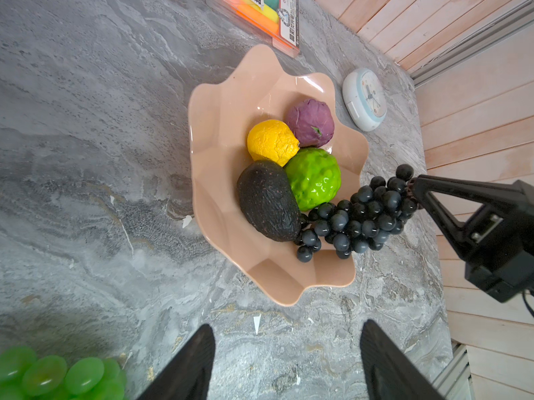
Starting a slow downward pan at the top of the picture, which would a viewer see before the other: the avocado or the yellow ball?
the yellow ball
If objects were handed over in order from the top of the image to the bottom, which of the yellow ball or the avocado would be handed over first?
the yellow ball
